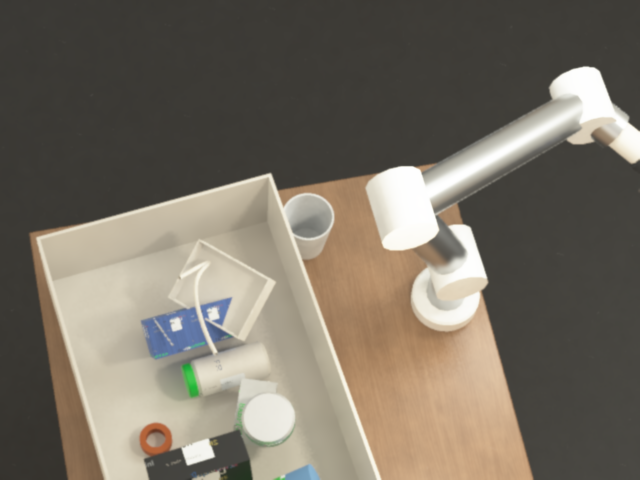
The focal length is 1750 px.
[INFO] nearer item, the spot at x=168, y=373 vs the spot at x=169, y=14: The spot at x=168, y=373
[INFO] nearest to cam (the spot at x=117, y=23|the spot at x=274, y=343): The spot at x=274, y=343
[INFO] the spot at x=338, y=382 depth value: 9.1 ft
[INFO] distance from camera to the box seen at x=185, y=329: 9.3 ft
